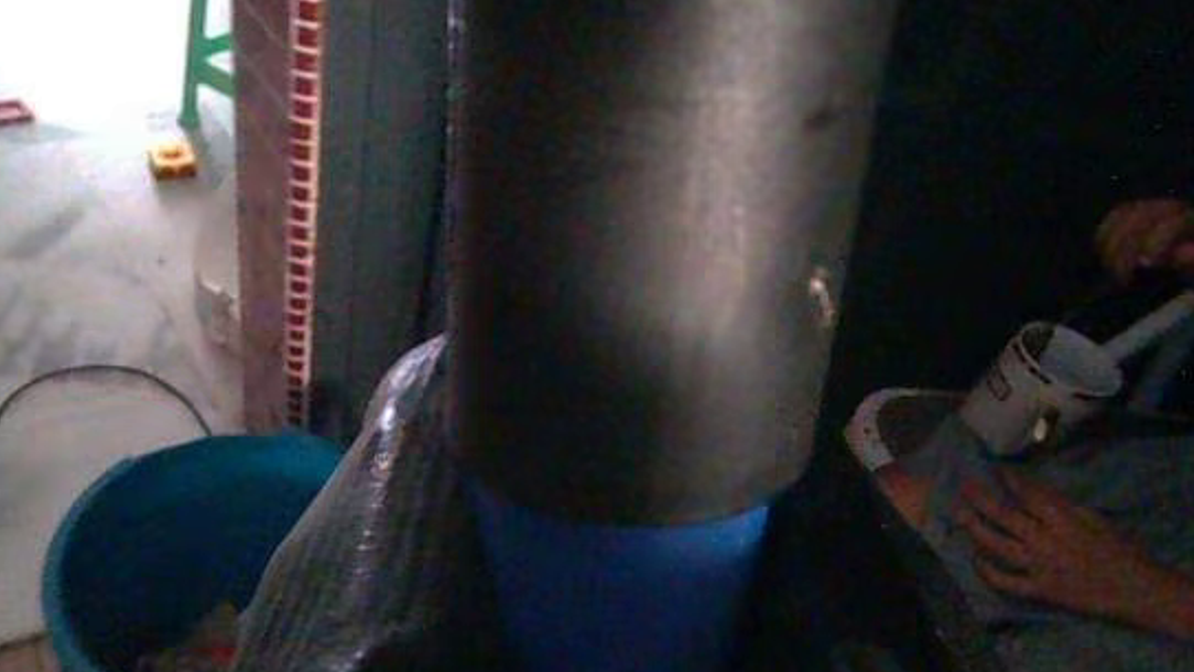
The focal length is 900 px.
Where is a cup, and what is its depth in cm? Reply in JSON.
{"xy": [1054, 375], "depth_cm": 67.4}
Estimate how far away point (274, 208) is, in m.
0.756
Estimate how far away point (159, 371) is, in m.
1.150
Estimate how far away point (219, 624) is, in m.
0.819
